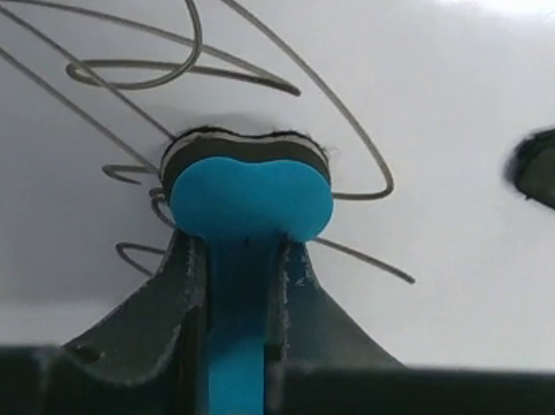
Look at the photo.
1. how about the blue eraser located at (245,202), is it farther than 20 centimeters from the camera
no
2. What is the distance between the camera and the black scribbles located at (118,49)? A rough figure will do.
13 centimeters
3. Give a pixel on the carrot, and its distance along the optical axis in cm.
I can't spot any carrot.
